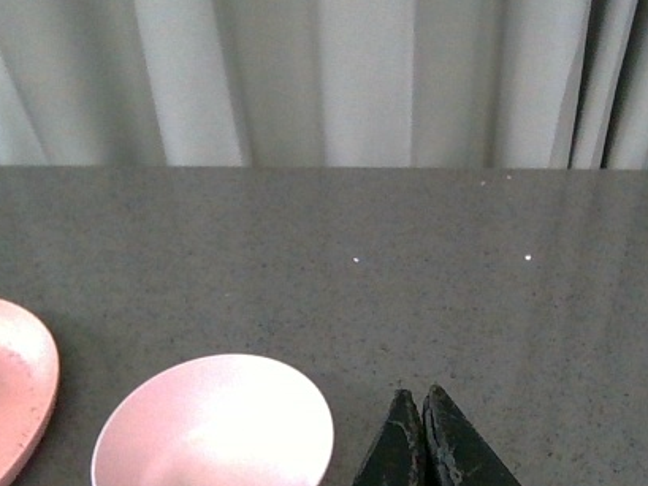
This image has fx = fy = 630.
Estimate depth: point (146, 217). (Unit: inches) Roughly 24.1in.
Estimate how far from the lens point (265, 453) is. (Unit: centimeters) That's 36.5cm.
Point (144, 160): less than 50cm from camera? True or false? false
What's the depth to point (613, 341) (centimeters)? Looks like 43.3cm.
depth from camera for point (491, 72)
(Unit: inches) Estimated at 24.4in.
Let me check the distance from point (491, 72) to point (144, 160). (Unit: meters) About 0.392m, straight-line.
